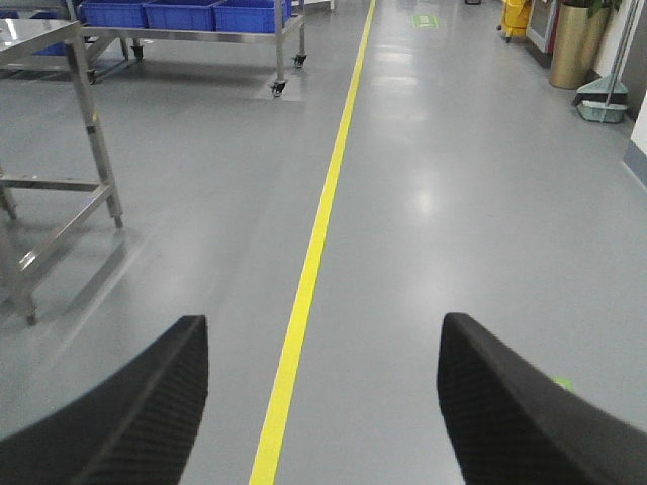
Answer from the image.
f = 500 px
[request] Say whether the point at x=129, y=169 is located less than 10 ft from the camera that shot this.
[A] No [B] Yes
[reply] B
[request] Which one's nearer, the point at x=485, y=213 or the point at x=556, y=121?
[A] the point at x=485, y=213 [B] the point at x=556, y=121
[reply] A
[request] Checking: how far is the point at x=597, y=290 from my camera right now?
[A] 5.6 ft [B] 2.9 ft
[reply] A
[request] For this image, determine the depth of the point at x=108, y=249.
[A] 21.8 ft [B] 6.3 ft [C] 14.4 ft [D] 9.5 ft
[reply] B
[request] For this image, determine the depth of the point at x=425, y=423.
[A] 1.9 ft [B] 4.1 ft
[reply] B
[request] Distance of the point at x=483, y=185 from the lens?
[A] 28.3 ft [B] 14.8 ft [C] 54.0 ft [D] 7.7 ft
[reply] D
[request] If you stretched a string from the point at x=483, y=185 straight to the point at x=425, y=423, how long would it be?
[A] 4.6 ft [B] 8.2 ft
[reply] A
